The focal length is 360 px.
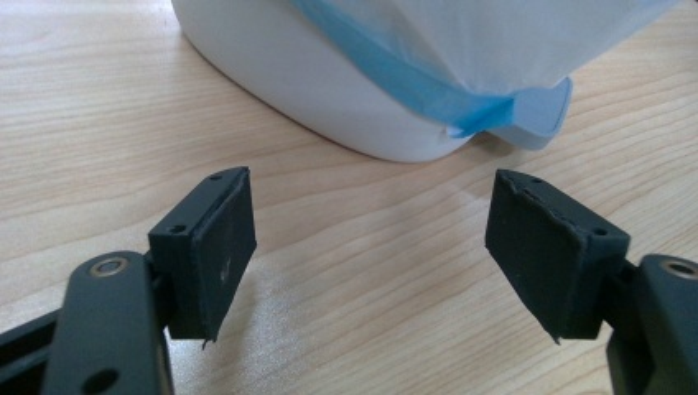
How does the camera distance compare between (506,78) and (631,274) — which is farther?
(506,78)

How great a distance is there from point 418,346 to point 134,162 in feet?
0.422

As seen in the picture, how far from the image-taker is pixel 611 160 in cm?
21.9

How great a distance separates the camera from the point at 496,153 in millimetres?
195

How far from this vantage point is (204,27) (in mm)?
159

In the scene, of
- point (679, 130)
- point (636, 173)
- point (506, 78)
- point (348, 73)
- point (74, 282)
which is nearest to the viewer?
point (74, 282)

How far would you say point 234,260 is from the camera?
0.091m

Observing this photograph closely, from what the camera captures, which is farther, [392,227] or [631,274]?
[392,227]

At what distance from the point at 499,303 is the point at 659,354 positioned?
0.092m

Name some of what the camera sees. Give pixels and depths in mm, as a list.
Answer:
- bin (330, 91): 143 mm
- liner (412, 81): 124 mm

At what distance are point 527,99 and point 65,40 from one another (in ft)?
0.725

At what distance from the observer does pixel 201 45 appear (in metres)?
0.172

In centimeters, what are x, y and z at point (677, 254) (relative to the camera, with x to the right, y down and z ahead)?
(17.2, 3.0, 18.6)

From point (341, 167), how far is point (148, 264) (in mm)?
102

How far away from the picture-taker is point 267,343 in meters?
0.116

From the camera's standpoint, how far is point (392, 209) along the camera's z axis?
0.157 meters

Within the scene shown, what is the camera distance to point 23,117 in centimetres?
13.8

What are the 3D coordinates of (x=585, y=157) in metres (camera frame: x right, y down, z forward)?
(0.142, -0.024, 0.213)
